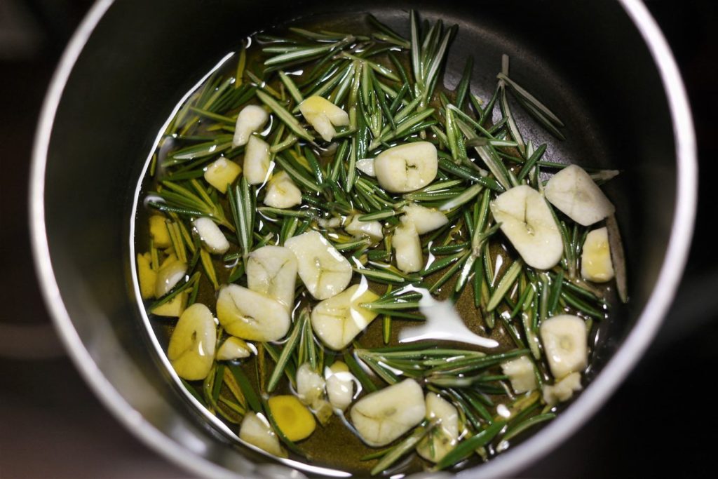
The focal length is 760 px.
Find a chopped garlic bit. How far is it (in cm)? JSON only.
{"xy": [597, 257], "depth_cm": 18.7}
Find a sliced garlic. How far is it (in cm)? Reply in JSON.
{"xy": [529, 226], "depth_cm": 18.7}
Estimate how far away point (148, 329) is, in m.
0.20
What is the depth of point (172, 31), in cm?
19.5
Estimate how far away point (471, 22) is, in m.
0.21
